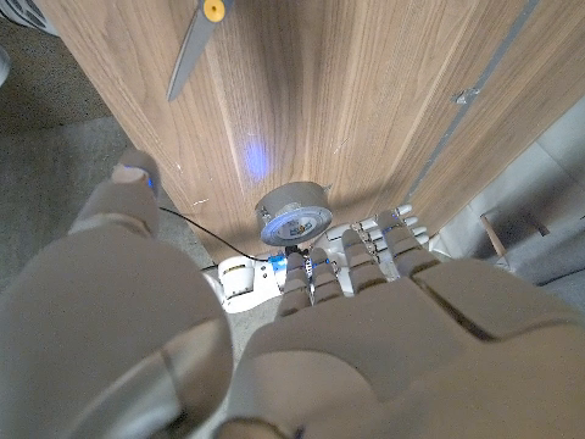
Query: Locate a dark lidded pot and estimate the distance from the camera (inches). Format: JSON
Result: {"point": null, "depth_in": null}
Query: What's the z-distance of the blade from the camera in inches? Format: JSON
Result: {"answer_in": 10}
